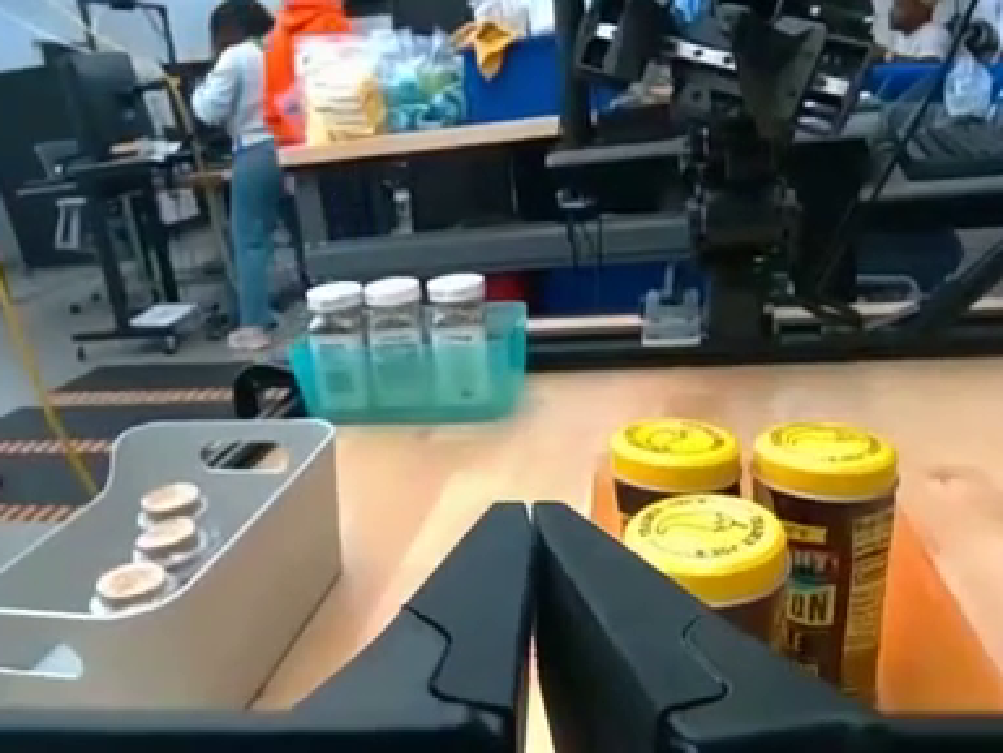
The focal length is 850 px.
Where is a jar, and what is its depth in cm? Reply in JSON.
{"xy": [709, 538], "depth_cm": 25.3}
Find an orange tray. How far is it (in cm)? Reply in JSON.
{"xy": [941, 678], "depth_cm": 33.9}
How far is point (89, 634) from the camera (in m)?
0.311
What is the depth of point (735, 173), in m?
0.671
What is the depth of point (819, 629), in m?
0.301
